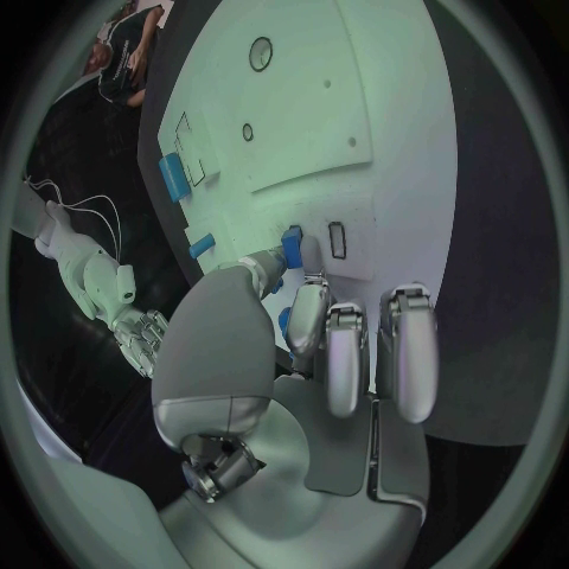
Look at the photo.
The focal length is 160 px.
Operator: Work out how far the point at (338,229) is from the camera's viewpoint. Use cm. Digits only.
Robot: 10.9
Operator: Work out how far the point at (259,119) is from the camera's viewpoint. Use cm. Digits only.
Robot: 9.6
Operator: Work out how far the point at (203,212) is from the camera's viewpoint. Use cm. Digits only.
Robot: 22.6
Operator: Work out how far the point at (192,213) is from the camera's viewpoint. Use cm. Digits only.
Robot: 25.1
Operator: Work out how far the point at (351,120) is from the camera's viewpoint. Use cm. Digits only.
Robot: 6.8
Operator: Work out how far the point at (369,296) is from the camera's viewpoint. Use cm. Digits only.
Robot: 12.9
